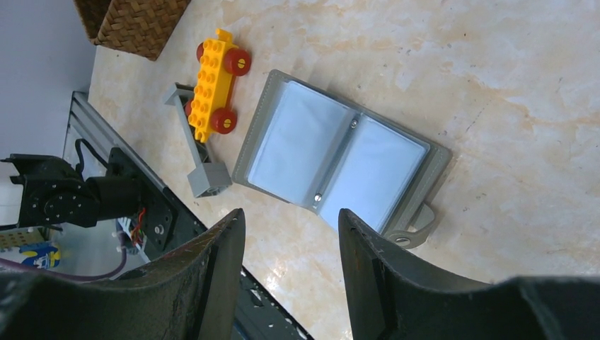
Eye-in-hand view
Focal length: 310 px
Any idea how wide the red wheel at pixel (236,60) is? Round it.
1 inch
How far does the brown woven tray lie from the point of view of this shot?
(A) 14 inches (B) 28 inches
(A)
